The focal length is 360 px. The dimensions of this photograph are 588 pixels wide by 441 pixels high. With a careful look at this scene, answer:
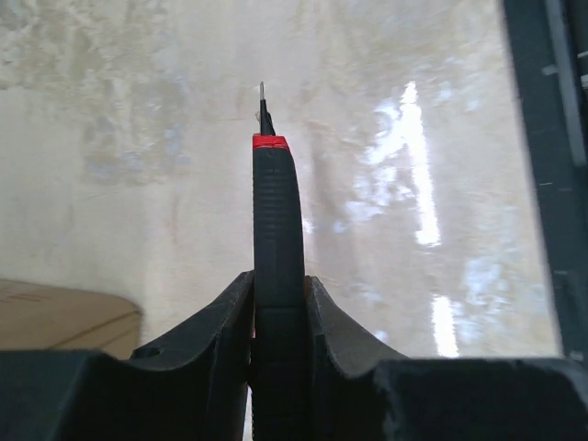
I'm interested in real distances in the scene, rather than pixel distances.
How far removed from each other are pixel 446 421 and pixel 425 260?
213mm

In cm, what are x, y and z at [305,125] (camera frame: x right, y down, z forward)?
(0.4, -6.5, 23.9)

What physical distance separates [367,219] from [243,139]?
0.327ft

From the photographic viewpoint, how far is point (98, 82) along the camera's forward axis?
0.255 meters

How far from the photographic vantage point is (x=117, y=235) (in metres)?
0.253

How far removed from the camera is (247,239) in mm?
243

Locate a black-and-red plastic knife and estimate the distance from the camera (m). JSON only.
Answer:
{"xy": [277, 211], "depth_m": 0.117}

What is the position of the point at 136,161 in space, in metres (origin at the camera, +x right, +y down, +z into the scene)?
(-0.115, -0.044, 0.252)

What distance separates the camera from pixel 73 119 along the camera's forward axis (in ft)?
0.842

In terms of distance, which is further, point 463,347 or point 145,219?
point 145,219

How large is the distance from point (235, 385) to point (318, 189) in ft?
0.522

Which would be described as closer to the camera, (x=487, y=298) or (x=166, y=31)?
(x=487, y=298)

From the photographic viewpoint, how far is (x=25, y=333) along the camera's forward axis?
6.60 inches

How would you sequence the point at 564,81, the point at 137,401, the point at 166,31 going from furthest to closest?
the point at 166,31 > the point at 564,81 > the point at 137,401

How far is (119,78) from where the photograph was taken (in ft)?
0.829

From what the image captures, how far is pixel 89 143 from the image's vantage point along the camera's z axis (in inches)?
10.06

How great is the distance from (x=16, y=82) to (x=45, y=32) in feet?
0.138

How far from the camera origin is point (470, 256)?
22.8 cm
